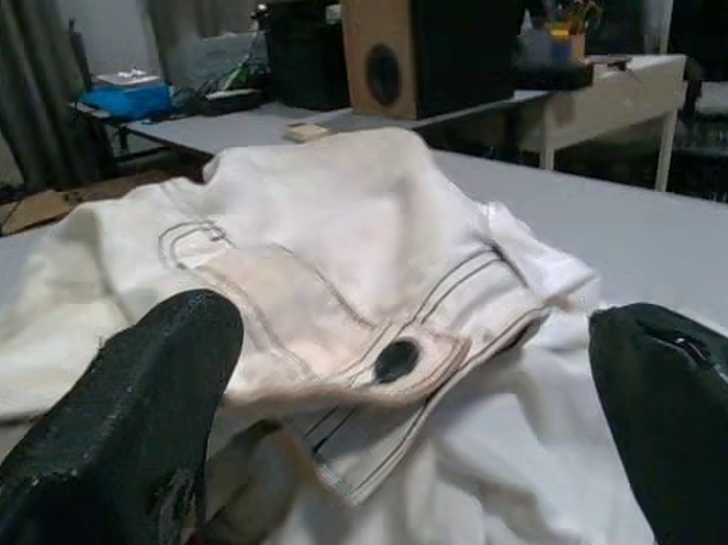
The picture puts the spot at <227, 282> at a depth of 229 millimetres.
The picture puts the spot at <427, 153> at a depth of 328 millimetres.
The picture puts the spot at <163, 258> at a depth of 256 millimetres.
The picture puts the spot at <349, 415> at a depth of 200 millimetres.
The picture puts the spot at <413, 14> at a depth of 990 millimetres.
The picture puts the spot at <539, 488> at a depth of 219 millimetres.
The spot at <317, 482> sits 208 millimetres from the camera.
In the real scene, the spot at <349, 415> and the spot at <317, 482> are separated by 31 millimetres, point to point.
